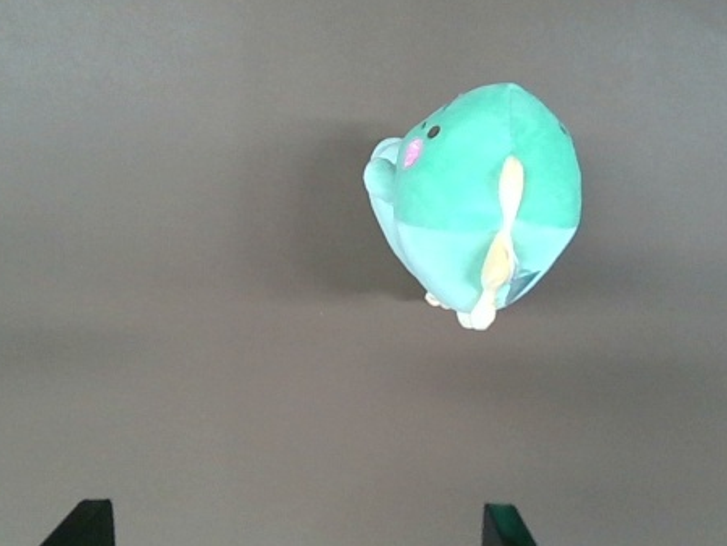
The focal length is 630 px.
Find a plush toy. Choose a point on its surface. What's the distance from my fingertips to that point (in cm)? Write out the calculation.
Where the fingertips would meet: at (304, 519), depth ≈ 16.4 cm
Plush toy: at (476, 195), depth ≈ 31.5 cm
Forward = object depth - fingertip depth = 31.5 - 16.4 = 15.1 cm
Right of the fingertips ≈ 7.7 cm
Down from the fingertips ≈ -10.8 cm
Straight-line distance = √(forward² + right² + down²) = √(15.1² + 7.7² + (-10.8)²) = 20.1 cm
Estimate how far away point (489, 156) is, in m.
0.31
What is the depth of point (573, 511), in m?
0.56
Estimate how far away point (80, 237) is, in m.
0.50
